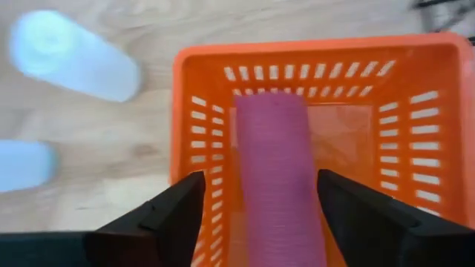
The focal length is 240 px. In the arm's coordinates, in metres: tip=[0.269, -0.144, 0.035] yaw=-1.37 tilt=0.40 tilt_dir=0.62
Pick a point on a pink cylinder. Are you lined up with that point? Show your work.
Pink cylinder: at (278, 170)
Spot straight below the gripper: (265, 171)
Gap right in the image: about 0.007 m
Gap up in the image: about 0.000 m
Image right, in the arm's axes = (cos(yaw), sin(yaw)) = (cos(-1.37), sin(-1.37)) = (0.199, -0.980)
Image up, in the arm's axes = (-sin(yaw), cos(yaw)) = (0.980, 0.199)
Move = gap right * image right + gap up * image up = 0.007 * (0.199, -0.980) + 0.000 * (0.980, 0.199) = (0.001, -0.007) m
New position = tip + move = (0.269, -0.144) + (0.001, -0.007) = (0.270, -0.151) m
Length of the move = sqrt(0.001^2 + (-0.007)^2) = 0.007 m
Lined up (within 0.02 m)? 0.007 < 0.02, so yes
